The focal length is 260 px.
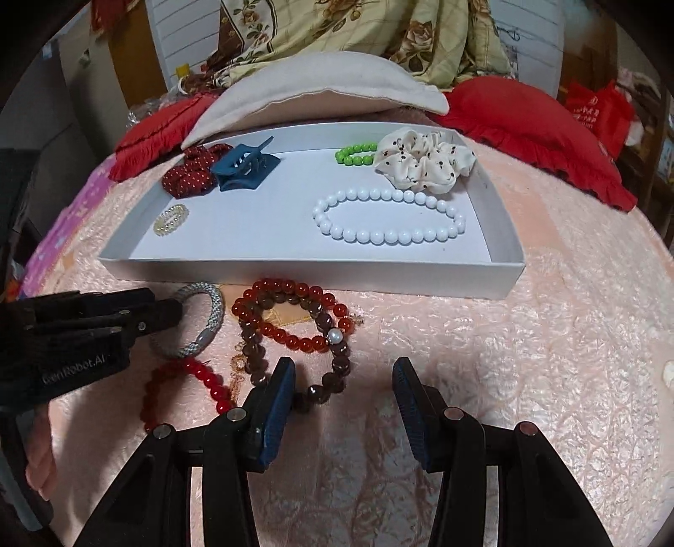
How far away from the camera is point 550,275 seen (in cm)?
14.6

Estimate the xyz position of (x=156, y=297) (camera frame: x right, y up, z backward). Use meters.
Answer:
(-0.143, 0.001, -0.168)

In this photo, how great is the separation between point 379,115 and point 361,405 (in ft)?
1.318

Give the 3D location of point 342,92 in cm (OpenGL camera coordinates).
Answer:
(0.4, 26.5, -25.5)

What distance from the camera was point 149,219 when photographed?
225 millimetres

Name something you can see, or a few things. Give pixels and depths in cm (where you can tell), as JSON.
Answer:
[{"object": "red bead bracelet", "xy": [185, 391]}, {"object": "purple cloth", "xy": [63, 235]}, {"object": "grey woven bracelet", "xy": [204, 319]}, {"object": "cream scrunchie", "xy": [426, 162], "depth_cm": 18.4}, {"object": "white tray", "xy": [294, 269], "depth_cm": 13.8}, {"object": "floral quilt", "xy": [358, 33]}]

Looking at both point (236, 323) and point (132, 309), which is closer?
point (132, 309)

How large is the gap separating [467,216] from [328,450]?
0.632 ft

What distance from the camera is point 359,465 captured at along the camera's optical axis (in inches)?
3.97

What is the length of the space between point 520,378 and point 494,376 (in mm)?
17

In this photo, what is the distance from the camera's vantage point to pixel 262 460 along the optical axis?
0.064 m

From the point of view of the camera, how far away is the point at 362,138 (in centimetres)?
25.2

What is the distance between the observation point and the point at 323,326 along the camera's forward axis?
13.8 cm

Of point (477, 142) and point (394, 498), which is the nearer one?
point (394, 498)

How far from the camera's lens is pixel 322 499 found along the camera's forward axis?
0.092 metres

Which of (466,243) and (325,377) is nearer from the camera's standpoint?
(325,377)

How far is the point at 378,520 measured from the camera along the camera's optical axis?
84 mm

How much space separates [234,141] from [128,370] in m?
0.285
